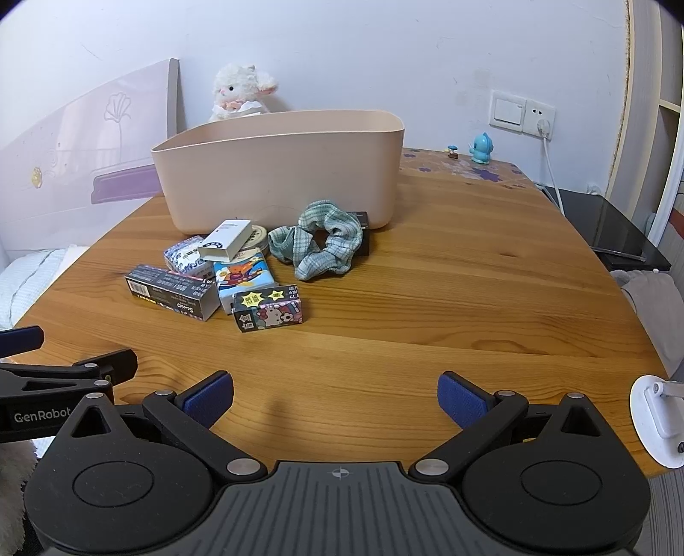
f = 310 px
**Question:** Please tell me the depth of the spot at <292, 138> as seen from the camera. (Unit: centimetres)
**Answer:** 27.0 cm from the camera.

**Question:** What distance is the spot at <428, 533> from the camera at in centimetres?
**Answer:** Maybe 4.0 cm.

**Question:** What depth would a depth sensor at the camera report for the spot at <198, 501> in centimetres?
**Answer:** Depth: 4.4 cm.

**Question:** At what distance from the camera does the spot at <538, 537> appear in centimetres?
**Answer:** 3.3 cm, roughly.

**Question:** the depth at the spot at <429, 33> in centimetres?
**Answer:** Roughly 49.8 cm from the viewpoint.

**Question:** What's the distance from my viewpoint to the spot at <207, 61> in centimetres?
**Answer:** Depth: 58.9 cm.

**Question:** How far away from the viewer does the spot at <170, 135> sit in centimetres?
**Answer:** Somewhere near 66.3 cm.

